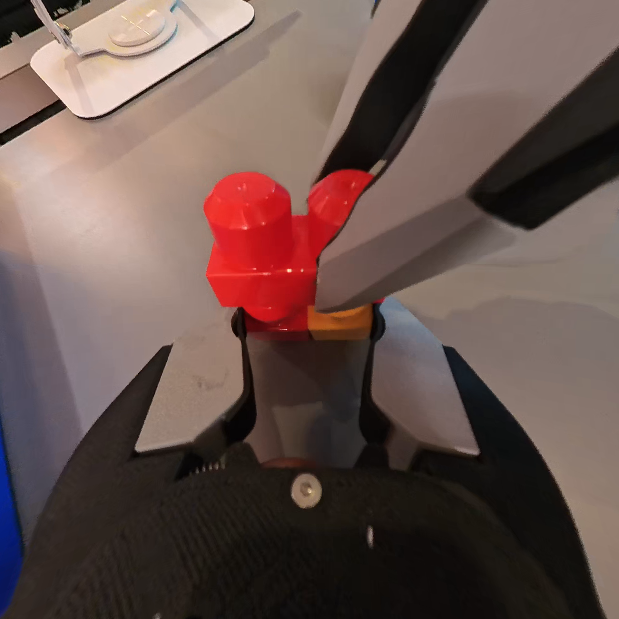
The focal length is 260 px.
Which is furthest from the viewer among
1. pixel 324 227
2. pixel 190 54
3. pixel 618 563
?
pixel 190 54

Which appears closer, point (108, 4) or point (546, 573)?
point (546, 573)

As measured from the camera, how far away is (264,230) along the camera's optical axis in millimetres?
74

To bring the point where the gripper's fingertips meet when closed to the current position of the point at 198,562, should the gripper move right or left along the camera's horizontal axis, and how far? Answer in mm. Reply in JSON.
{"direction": "left", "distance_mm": 17}

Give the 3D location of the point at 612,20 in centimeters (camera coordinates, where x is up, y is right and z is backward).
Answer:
(2.9, 3.1, -2.6)

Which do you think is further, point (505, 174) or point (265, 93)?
point (265, 93)

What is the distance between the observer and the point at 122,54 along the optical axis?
0.275 metres

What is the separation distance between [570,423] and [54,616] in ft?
0.655

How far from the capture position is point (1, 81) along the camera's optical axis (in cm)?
29.2

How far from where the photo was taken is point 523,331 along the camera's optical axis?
0.503 ft

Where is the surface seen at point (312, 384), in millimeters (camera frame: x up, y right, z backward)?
(-45, 2, -155)

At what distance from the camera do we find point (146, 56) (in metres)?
0.277

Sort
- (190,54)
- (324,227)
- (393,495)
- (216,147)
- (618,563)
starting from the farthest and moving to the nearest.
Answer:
1. (190,54)
2. (216,147)
3. (618,563)
4. (324,227)
5. (393,495)

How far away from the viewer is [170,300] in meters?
0.182

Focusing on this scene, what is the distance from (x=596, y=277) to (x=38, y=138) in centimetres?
47.4

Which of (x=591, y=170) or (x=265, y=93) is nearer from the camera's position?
(x=591, y=170)

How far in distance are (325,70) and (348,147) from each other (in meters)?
0.245

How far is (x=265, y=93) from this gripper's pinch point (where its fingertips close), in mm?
216

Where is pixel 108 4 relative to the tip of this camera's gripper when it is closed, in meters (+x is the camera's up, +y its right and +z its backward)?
(0.372, -0.254, -0.176)

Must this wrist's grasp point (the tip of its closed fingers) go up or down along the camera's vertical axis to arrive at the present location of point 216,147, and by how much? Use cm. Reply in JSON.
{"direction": "up", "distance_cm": 12.7}

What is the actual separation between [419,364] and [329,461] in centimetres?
9.0

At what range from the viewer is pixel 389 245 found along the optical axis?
5.3 centimetres

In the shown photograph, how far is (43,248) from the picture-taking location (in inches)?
8.15

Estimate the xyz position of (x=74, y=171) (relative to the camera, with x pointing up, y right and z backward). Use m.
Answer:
(0.124, -0.211, -0.233)

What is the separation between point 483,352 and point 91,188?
327 mm

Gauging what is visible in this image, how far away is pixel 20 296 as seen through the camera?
19.4cm

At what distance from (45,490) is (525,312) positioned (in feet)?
0.979
